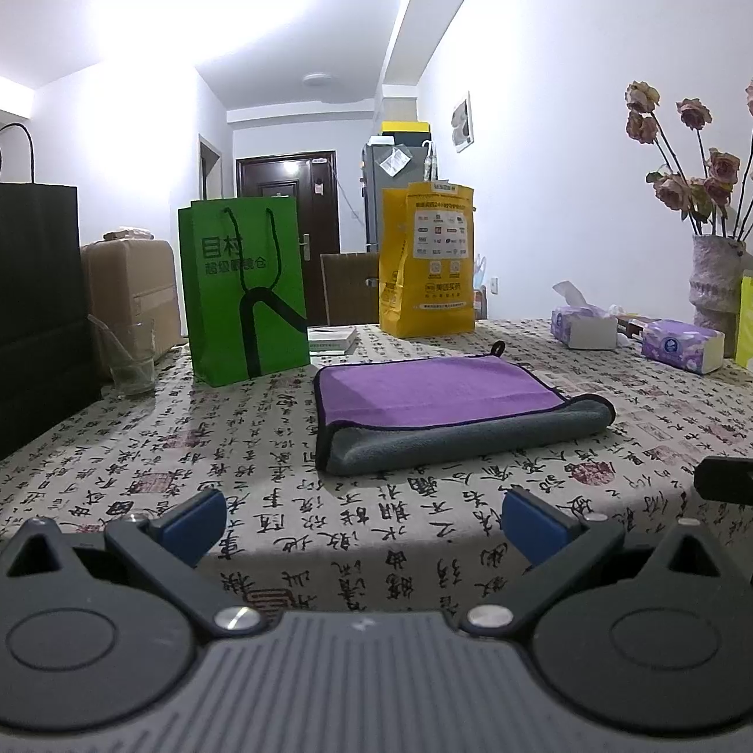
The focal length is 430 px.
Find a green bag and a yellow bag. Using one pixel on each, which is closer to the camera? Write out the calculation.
Green bag: at (247, 290), depth ~ 60.9 cm
Yellow bag: at (426, 261), depth ~ 80.6 cm
Depths: 60.9 < 80.6
Answer: green bag
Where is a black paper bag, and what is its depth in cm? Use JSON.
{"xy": [3, 325], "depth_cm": 37.0}
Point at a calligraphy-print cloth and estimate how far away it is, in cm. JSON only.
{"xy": [252, 464], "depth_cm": 37.8}
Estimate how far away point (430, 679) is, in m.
0.046
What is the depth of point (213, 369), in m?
0.602
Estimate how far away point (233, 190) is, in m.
4.652
